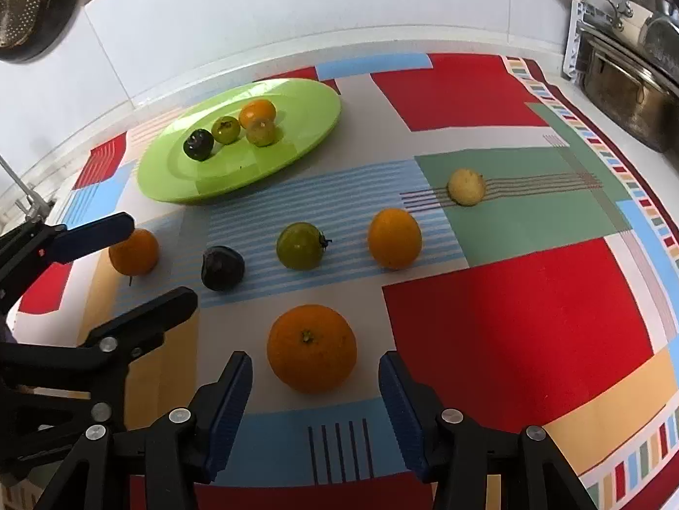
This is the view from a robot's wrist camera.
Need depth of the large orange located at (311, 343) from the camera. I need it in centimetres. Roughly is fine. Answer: About 12 cm.
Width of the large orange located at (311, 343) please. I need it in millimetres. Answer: About 38 mm.
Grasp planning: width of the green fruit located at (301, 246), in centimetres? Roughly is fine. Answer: About 3 cm.
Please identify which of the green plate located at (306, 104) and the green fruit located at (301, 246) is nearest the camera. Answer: The green fruit.
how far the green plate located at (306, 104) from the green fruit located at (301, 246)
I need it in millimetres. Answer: About 193 mm.
